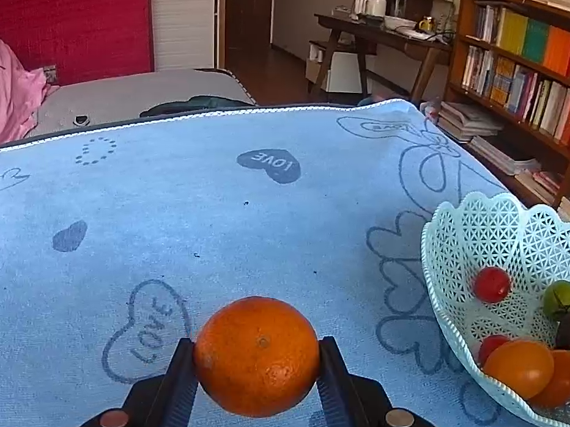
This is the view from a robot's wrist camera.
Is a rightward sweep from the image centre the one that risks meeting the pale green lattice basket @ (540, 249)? Yes
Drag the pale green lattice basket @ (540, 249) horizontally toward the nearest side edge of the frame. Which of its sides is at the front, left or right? Right
